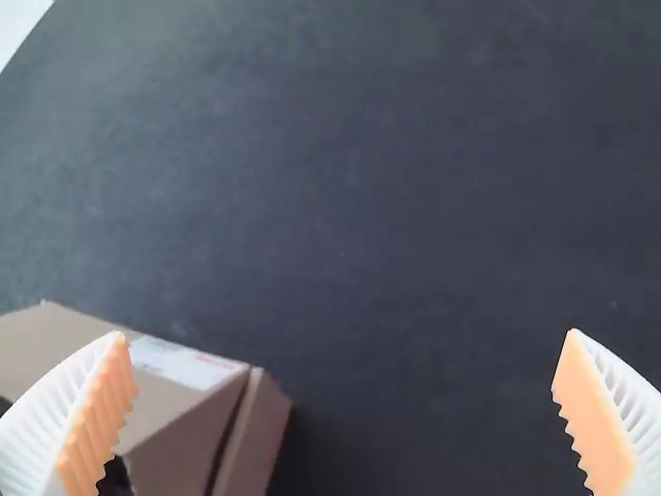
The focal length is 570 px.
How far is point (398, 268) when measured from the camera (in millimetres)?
431

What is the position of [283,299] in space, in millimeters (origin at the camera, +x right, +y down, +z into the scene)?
(-41, 29, 431)

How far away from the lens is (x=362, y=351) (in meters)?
0.40

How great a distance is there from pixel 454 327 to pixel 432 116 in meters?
0.20

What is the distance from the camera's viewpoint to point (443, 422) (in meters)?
0.37

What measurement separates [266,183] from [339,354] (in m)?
0.17

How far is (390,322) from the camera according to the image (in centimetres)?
41.0

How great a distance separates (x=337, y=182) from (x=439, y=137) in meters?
0.10

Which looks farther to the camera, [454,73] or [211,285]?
[454,73]

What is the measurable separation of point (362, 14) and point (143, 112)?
0.26 meters

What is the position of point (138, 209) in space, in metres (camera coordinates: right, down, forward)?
(-0.183, -0.047, 0.493)

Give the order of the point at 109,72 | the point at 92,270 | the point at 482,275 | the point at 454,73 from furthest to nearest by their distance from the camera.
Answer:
the point at 109,72
the point at 454,73
the point at 92,270
the point at 482,275

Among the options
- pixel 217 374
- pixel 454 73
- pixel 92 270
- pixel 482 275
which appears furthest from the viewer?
pixel 454 73

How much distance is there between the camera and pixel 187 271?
0.45 metres

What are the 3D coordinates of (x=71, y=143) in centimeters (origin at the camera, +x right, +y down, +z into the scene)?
(-29.5, -13.0, 55.4)

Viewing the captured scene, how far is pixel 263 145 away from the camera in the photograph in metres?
0.51

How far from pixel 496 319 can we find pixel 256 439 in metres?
0.19

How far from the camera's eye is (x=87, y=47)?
0.65m

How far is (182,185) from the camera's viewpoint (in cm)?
49.8

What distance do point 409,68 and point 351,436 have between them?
354 millimetres

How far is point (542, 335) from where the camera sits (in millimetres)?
389

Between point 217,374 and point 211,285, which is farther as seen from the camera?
point 211,285
